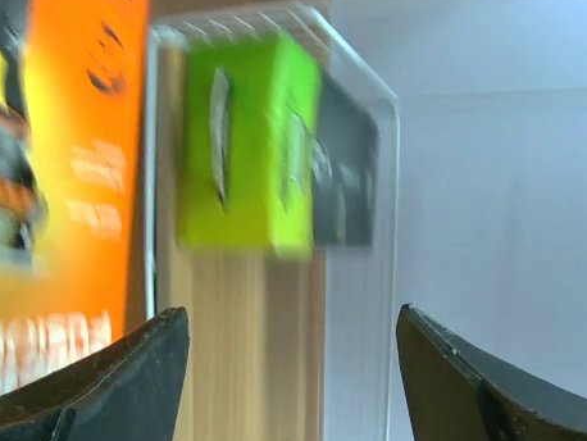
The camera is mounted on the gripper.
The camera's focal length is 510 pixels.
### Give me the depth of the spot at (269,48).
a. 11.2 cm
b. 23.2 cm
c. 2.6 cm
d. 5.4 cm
b

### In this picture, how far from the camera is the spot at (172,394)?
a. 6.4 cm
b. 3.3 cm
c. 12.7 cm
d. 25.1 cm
c

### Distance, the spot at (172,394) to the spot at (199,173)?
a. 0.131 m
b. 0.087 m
a

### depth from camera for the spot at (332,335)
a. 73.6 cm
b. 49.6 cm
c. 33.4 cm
b

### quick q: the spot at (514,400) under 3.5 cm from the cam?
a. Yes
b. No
b

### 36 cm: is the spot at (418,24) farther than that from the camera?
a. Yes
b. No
a

